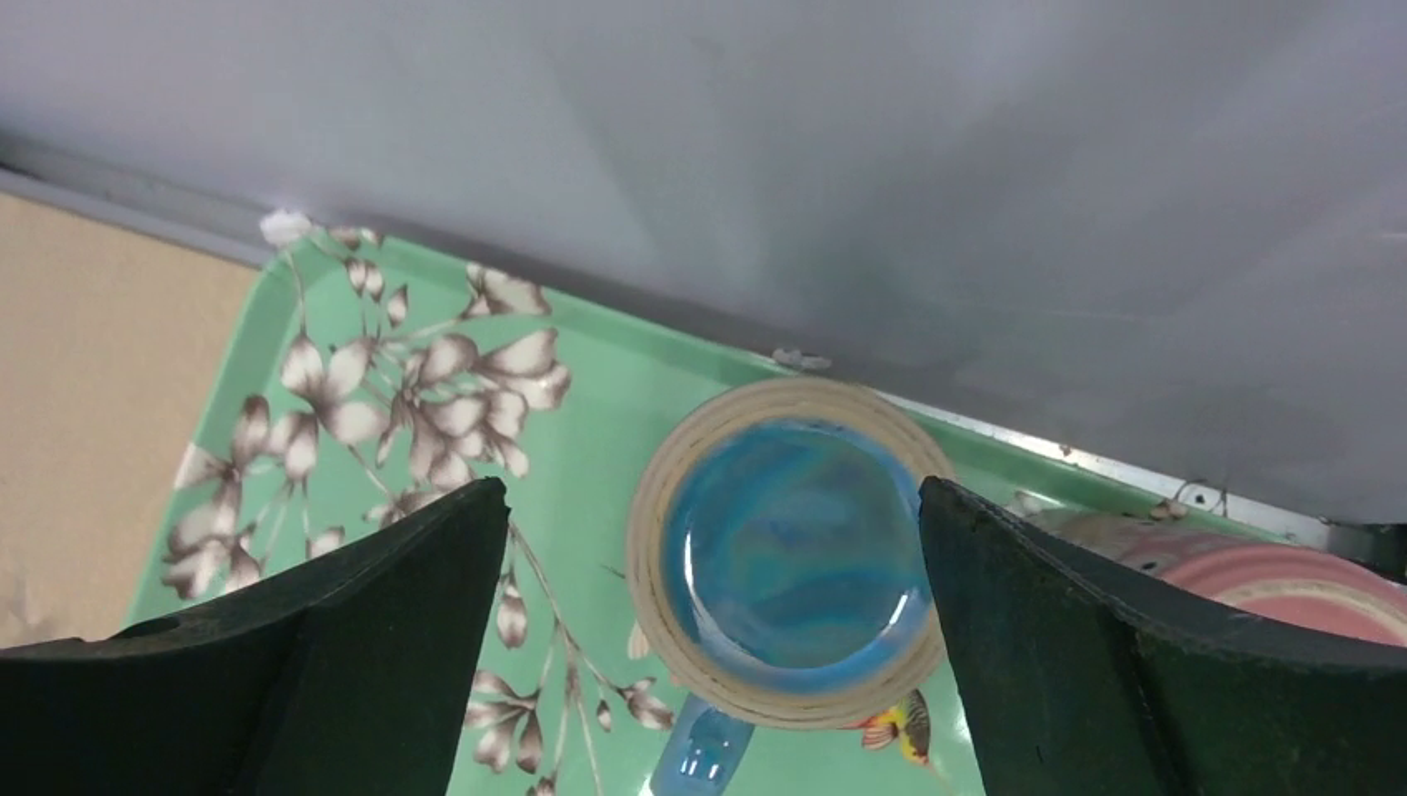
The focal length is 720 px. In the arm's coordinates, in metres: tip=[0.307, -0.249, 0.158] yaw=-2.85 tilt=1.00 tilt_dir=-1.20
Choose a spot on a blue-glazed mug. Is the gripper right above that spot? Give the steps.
Blue-glazed mug: pixel (782, 556)
Spot straight below the gripper: (721, 535)
Offset right in the image: about 0.014 m
Offset up in the image: about -0.004 m
Image right, in the arm's axes = (cos(yaw), sin(yaw)) = (cos(-2.85), sin(-2.85)) = (-0.958, -0.287)
Image up, in the arm's axes = (-sin(yaw), cos(yaw)) = (0.287, -0.958)
Move = offset right * image right + offset up * image up = 0.014 * (-0.958, -0.287) + (-0.004) * (0.287, -0.958) = (-0.015, 0.000) m
Target = tip + move = (0.307, -0.249) + (-0.015, 0.000) = (0.292, -0.249) m
Length of the move = sqrt((-0.015)^2 + 0.000^2) = 0.015 m
Lined up (within 0.02 m)? 0.015 < 0.02, so yes
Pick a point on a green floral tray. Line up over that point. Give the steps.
Green floral tray: pixel (606, 382)
Spot straight below the gripper: (721, 535)
Offset right in the image: about -0.059 m
Offset up in the image: about 0.062 m
Image right, in the arm's axes = (cos(yaw), sin(yaw)) = (cos(-2.85), sin(-2.85)) = (-0.958, -0.287)
Image up, in the arm's axes = (-sin(yaw), cos(yaw)) = (0.287, -0.958)
Move = offset right * image right + offset up * image up = -0.059 * (-0.958, -0.287) + 0.062 * (0.287, -0.958) = (0.074, -0.042) m
Target = tip + move = (0.307, -0.249) + (0.074, -0.042) = (0.381, -0.291) m
Length of the move = sqrt(0.074^2 + (-0.042)^2) = 0.085 m
Lined up before moving (within 0.02 m)? 0.085 >= 0.02, so no
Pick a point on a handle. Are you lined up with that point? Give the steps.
Handle: pixel (697, 760)
Spot straight below the gripper: (721, 535)
Offset right in the image: about -0.010 m
Offset up in the image: about -0.058 m
Image right, in the arm's axes = (cos(yaw), sin(yaw)) = (cos(-2.85), sin(-2.85)) = (-0.958, -0.287)
Image up, in the arm's axes = (-sin(yaw), cos(yaw)) = (0.287, -0.958)
Move = offset right * image right + offset up * image up = -0.010 * (-0.958, -0.287) + (-0.058) * (0.287, -0.958) = (-0.007, 0.058) m
Target = tip + move = (0.307, -0.249) + (-0.007, 0.058) = (0.300, -0.191) m
Length of the move = sqrt((-0.007)^2 + 0.058^2) = 0.058 m
Lined up (within 0.02 m)? 0.058 >= 0.02, so no
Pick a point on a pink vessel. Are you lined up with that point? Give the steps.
Pink vessel: pixel (1286, 571)
Spot straight below the gripper: (721, 535)
Offset right in the image: about 0.125 m
Offset up in the image: about -0.008 m
Image right, in the arm's axes = (cos(yaw), sin(yaw)) = (cos(-2.85), sin(-2.85)) = (-0.958, -0.287)
Image up, in the arm's axes = (-sin(yaw), cos(yaw)) = (0.287, -0.958)
Move = offset right * image right + offset up * image up = 0.125 * (-0.958, -0.287) + (-0.008) * (0.287, -0.958) = (-0.122, -0.028) m
Target = tip + move = (0.307, -0.249) + (-0.122, -0.028) = (0.185, -0.277) m
Length of the move = sqrt((-0.122)^2 + (-0.028)^2) = 0.125 m
Lined up (within 0.02 m)? 0.125 >= 0.02, so no
